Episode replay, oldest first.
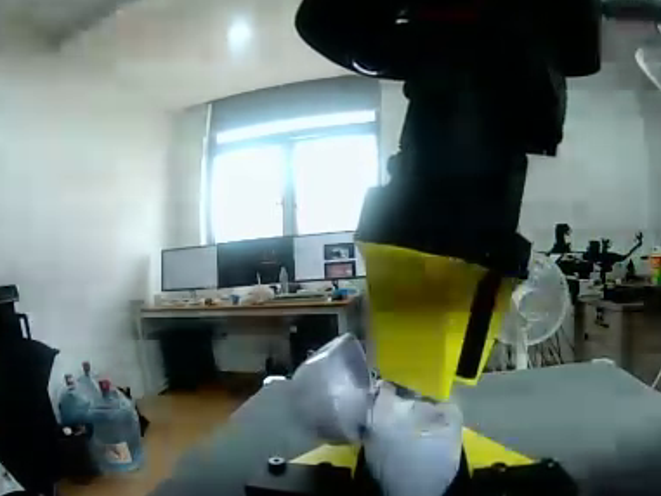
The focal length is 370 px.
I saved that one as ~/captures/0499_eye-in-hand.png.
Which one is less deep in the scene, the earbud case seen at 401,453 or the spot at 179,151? earbud case seen at 401,453
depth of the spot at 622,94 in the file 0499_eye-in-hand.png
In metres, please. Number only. 2.28
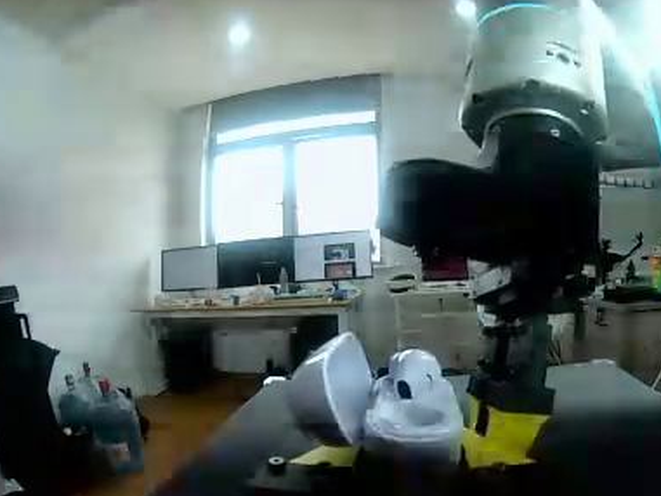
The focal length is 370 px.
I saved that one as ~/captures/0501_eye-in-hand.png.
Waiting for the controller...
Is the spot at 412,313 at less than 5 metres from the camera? Yes
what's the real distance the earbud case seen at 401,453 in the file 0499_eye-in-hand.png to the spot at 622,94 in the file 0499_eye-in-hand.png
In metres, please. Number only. 3.64
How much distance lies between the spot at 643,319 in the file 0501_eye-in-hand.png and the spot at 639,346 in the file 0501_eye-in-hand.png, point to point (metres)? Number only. 0.11
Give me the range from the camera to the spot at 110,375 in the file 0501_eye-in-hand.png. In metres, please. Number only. 2.24
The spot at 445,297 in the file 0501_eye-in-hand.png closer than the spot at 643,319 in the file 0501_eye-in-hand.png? No
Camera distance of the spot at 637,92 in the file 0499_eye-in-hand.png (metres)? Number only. 2.23
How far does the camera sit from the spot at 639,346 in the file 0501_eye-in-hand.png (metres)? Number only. 1.06
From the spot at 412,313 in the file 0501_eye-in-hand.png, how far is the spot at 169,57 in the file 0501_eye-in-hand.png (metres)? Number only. 2.69
